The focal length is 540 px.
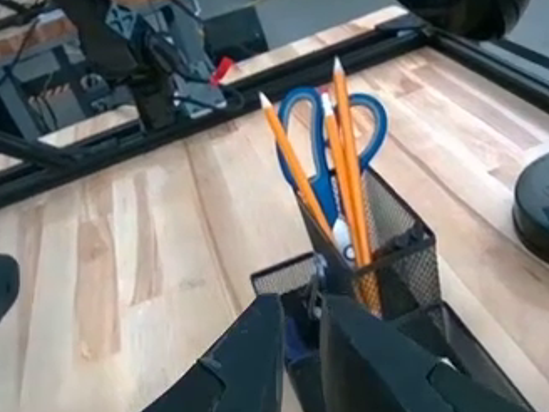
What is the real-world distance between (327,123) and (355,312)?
0.904ft

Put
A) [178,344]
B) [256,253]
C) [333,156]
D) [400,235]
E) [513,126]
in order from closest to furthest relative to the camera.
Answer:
[400,235], [333,156], [178,344], [256,253], [513,126]

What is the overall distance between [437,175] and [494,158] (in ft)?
0.18

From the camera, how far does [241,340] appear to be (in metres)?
0.08

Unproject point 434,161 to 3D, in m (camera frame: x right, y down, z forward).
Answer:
(0.153, -0.042, 0.528)

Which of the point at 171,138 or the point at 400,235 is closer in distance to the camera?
the point at 400,235

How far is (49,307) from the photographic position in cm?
50.1

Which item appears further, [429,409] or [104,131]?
[104,131]

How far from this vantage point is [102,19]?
0.58m

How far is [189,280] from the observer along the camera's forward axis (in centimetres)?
48.1

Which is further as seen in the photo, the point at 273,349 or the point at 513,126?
the point at 513,126

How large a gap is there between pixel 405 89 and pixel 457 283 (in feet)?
1.07

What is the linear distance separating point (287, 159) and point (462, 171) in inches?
8.43

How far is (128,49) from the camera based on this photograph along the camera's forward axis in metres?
0.61

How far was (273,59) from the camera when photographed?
0.81m

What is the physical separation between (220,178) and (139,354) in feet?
0.79

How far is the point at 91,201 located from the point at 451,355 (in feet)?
1.50

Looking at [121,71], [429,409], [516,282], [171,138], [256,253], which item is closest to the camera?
[429,409]

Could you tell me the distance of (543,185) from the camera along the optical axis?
416mm

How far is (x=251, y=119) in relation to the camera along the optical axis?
0.70m

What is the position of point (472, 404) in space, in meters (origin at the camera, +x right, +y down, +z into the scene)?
(0.024, 0.024, 0.065)

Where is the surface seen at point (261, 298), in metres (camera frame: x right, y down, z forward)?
(-0.002, 0.018, 0.103)

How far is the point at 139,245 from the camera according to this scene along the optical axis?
0.54 meters
